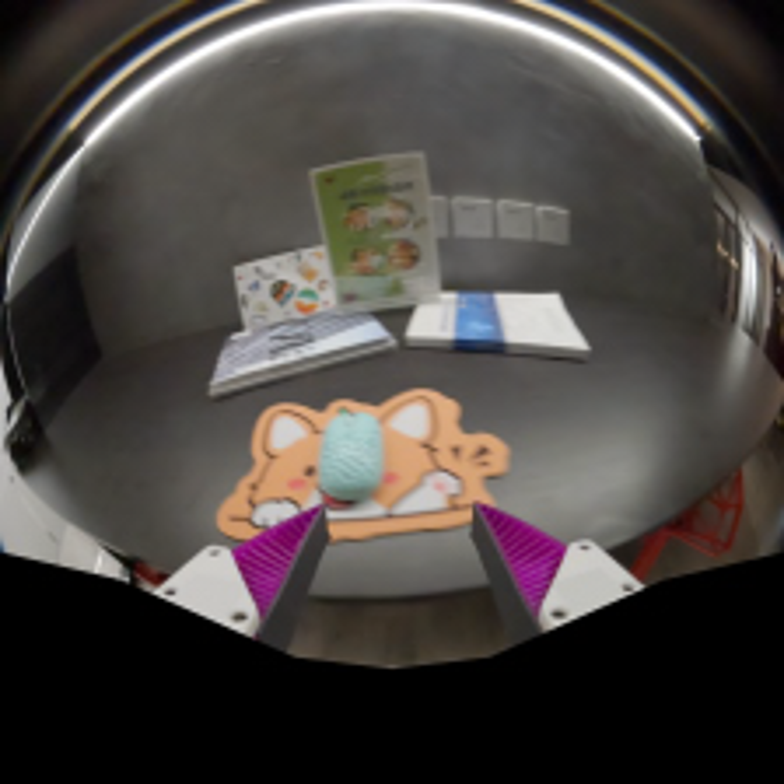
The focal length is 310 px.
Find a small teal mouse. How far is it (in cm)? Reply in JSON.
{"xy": [351, 446], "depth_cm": 26.0}
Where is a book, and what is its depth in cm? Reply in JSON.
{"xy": [505, 323], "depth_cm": 49.3}
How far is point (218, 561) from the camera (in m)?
0.084
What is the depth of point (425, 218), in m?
0.506
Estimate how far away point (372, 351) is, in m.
0.468
